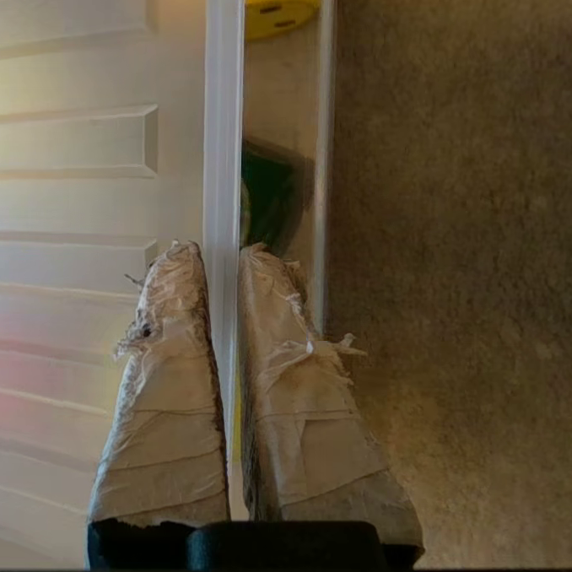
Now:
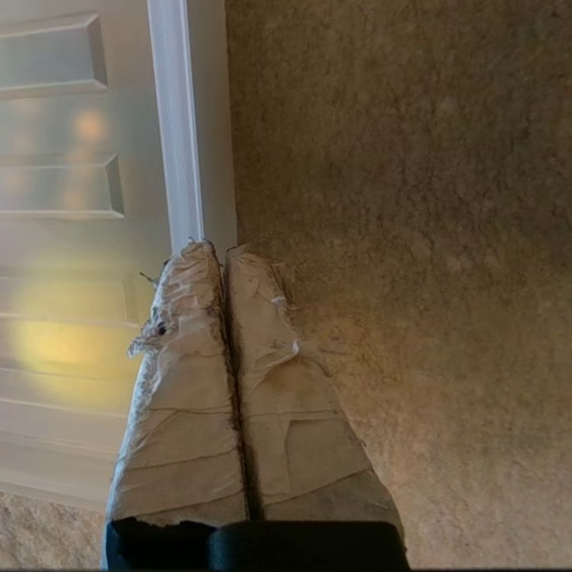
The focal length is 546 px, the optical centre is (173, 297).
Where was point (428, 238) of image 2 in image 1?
[517, 324]
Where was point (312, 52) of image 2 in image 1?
[413, 147]
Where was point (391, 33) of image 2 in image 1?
[489, 135]
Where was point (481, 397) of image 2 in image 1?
[569, 490]
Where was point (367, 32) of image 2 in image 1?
[466, 133]
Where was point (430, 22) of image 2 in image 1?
[527, 128]
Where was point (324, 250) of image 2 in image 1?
[412, 328]
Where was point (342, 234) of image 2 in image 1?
[431, 314]
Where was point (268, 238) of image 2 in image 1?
[357, 313]
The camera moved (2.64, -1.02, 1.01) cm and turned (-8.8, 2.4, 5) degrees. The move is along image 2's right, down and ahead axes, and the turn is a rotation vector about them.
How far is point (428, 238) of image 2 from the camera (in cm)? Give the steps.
Match in image 1: (517, 324)
Lens distortion: small
Without the rotation = (517, 324) rotated by (8.8, -2.4, -5) degrees = (486, 212)
Parallax in x = 486 - 428 = 58 px
Pixels from centre = 486 - 173 = 313 px
Depth = (focal length · move right - pixels from centre · move ahead) / parallax = (546 · 2.64 - 313 · 1.01) / 58 = (1441.44 - 316.13) / 58 = 1125.31 / 58 = 19.4 cm
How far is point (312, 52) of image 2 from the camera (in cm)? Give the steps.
Match in image 1: (413, 147)
Lens distortion: small
Without the rotation = (413, 147) rotated by (8.8, -2.4, -5) degrees = (381, 35)
Parallax in x = 381 - 312 = 69 px
Pixels from centre = 381 - 173 = 208 px
Depth = (focal length · move right - pixels from centre · move ahead) / parallax = (546 · 2.64 - 208 · 1.01) / 69 = (1441.44 - 210.08) / 69 = 1231.36 / 69 = 17.8 cm
